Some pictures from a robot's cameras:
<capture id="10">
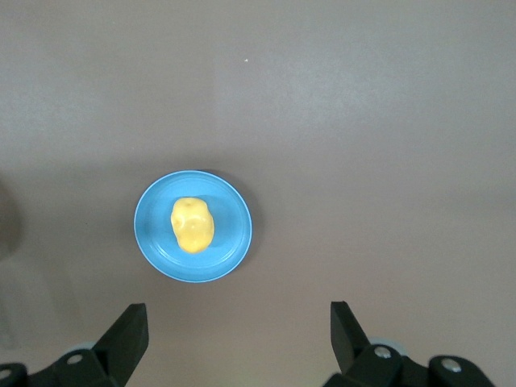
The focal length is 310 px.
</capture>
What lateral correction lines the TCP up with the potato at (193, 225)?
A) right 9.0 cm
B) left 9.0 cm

B

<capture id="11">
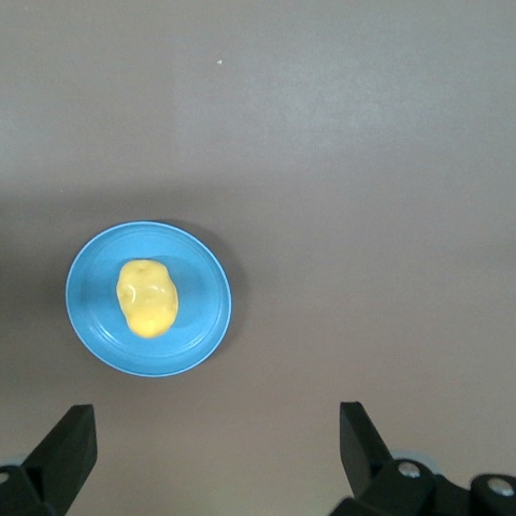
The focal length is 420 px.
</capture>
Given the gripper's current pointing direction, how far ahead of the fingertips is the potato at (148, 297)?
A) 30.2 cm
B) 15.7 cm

A

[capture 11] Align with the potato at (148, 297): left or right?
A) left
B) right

A

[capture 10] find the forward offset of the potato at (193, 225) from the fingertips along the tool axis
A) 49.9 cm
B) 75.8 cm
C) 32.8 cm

C

